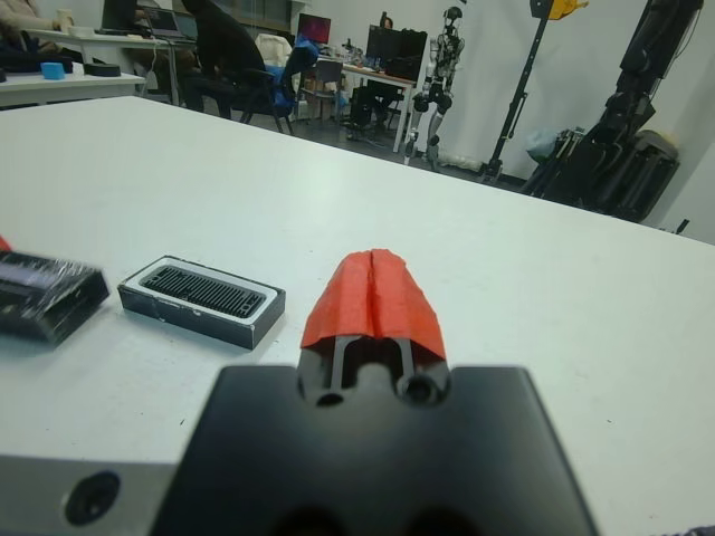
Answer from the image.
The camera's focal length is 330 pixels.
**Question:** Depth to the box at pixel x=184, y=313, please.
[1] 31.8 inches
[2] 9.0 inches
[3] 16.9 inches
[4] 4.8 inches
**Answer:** 2

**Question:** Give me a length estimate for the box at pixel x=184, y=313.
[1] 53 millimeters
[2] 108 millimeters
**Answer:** 2

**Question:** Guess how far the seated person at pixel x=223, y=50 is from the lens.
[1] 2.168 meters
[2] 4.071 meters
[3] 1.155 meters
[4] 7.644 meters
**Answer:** 1

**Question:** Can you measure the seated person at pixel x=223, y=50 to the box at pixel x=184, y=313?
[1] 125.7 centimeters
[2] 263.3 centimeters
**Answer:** 2

